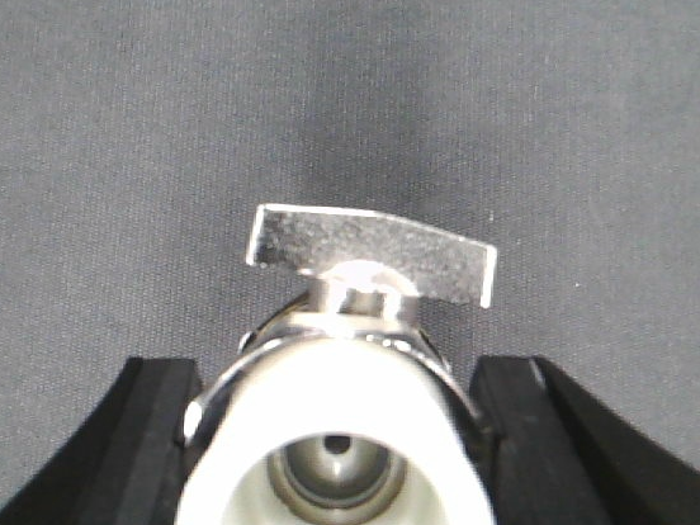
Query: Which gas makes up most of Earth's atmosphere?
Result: Nitrogen
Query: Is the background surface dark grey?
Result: Yes, the background surface is dark grey.
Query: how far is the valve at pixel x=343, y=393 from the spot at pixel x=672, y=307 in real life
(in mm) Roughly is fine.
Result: Around 237 millimetres.
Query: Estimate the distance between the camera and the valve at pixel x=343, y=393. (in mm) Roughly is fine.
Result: 92 millimetres.
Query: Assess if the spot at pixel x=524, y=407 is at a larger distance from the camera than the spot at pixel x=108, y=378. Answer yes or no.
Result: No.
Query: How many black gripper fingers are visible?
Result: Two fingers
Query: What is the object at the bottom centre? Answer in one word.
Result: Valve
